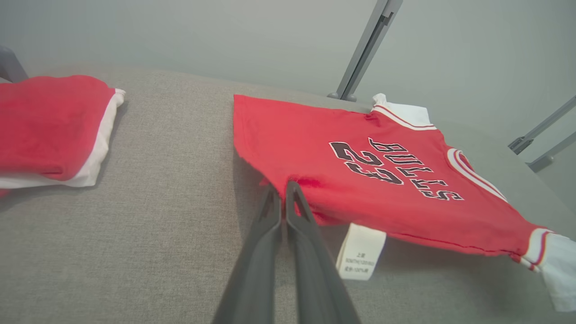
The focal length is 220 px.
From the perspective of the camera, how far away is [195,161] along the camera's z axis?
0.265 meters

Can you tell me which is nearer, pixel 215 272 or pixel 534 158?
pixel 215 272

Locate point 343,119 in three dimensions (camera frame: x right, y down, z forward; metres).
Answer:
(0.100, -0.098, 0.399)

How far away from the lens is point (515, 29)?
63.5 cm

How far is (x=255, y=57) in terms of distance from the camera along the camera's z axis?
637 mm

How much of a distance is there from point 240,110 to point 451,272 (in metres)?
0.362

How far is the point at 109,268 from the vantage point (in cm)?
18.3

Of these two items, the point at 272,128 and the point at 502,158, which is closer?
the point at 272,128

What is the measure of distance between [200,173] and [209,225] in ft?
0.220

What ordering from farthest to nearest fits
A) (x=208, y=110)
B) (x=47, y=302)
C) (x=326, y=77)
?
(x=326, y=77), (x=208, y=110), (x=47, y=302)

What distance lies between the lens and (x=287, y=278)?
216mm

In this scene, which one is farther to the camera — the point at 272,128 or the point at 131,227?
the point at 272,128

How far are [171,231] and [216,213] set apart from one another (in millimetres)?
45

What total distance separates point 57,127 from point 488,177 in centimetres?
67.5

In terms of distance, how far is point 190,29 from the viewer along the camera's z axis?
0.561 m

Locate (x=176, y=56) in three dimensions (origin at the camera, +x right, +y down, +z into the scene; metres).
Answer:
(-0.314, -0.326, 0.603)

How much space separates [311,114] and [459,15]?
618 millimetres

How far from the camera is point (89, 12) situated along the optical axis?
0.496 metres

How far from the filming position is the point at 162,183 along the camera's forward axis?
0.238 m

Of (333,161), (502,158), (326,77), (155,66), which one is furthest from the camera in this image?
(326,77)

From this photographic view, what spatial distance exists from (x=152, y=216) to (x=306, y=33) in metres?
0.611

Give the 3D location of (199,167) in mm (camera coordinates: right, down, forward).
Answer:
(-107, -7, 262)

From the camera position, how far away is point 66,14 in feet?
1.600
